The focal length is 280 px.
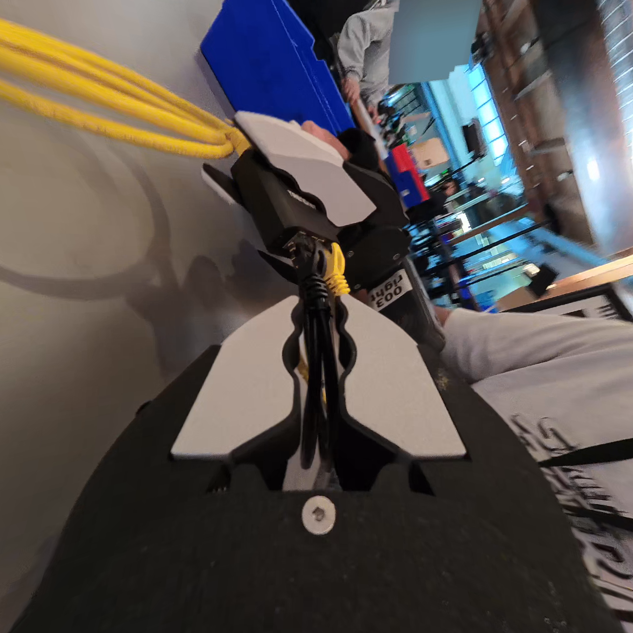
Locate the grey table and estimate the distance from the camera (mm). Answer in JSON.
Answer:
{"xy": [78, 237], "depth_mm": 157}

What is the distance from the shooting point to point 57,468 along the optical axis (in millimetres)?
118

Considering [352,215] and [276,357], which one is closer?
[276,357]

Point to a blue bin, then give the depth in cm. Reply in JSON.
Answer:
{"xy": [263, 56], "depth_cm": 32.1}

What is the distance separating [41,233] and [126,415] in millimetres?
100

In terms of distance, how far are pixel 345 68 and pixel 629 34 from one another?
2785 millimetres

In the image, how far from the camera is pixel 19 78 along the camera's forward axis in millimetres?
162

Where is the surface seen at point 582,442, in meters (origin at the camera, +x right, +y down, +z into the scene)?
(0.281, 0.133, 0.288)

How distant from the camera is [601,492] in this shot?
25.7cm

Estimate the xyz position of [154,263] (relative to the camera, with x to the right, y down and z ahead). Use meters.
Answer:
(-0.107, -0.035, 0.190)

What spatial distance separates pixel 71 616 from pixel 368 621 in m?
0.041

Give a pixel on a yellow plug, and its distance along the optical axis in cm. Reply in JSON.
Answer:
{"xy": [335, 270], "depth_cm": 14.4}

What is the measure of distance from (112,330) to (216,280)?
9.0 cm

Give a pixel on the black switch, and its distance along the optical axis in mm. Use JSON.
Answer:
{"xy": [274, 201], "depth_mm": 131}

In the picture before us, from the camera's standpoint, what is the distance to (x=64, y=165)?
16.5 cm

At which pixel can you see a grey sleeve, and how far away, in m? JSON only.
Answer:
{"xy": [532, 347], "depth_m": 0.383}

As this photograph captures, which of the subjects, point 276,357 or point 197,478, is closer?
point 197,478

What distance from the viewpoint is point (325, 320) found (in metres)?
0.125

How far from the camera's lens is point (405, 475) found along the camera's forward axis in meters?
0.057

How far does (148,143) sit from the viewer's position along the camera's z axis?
0.114 m

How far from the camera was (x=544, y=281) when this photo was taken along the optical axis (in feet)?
6.766

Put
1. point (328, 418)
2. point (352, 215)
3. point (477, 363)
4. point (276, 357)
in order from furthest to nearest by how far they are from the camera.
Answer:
point (477, 363)
point (352, 215)
point (328, 418)
point (276, 357)

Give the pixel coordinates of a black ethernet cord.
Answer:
(315, 365)
